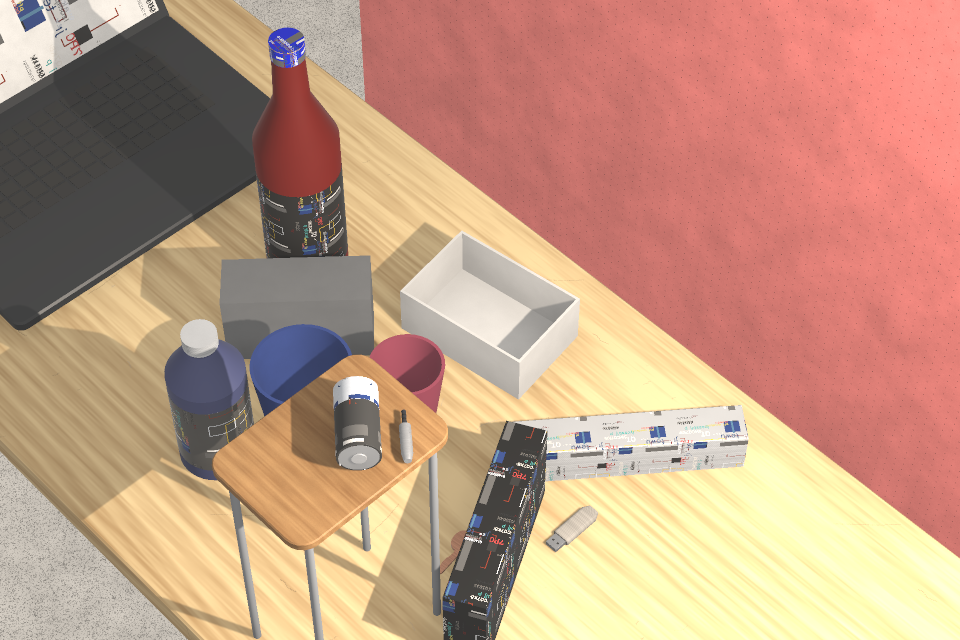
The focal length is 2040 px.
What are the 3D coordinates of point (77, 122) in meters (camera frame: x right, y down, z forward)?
(-0.399, -0.196, 2.019)

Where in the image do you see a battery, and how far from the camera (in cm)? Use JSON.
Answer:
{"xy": [357, 423], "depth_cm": 145.3}

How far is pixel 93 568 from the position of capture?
2.59 metres

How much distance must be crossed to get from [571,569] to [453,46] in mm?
858

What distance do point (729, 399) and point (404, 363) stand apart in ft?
0.96

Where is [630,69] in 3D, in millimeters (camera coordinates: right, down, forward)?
(158, -263, 2138)

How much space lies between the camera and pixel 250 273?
1810 millimetres

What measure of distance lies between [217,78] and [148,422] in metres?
0.42

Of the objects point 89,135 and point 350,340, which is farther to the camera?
point 89,135

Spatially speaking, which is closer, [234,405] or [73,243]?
[234,405]

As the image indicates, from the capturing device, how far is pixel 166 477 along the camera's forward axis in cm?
177.1

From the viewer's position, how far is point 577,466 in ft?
5.76

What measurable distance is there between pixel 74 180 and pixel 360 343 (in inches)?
13.75

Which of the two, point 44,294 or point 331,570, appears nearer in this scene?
point 331,570

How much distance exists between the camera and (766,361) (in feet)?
7.42

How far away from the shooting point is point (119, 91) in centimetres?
204.6

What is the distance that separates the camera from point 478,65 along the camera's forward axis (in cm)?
236.2

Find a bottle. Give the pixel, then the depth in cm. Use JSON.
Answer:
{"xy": [298, 161], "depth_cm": 174.2}

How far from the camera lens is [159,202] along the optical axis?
1954 millimetres
